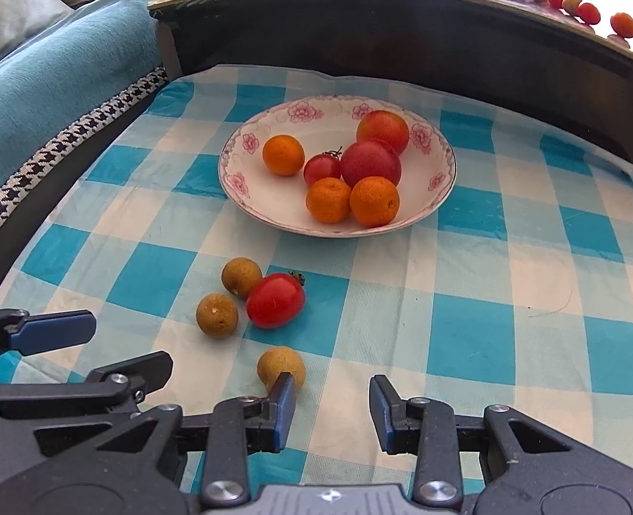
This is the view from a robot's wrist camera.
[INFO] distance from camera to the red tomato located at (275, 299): 20.8 cm
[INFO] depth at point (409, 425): 9.2 cm
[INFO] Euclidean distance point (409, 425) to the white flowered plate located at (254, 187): 22.9 cm
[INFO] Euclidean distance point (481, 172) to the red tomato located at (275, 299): 22.3 cm
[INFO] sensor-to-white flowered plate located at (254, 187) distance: 28.3 cm
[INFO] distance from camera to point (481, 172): 30.3 cm
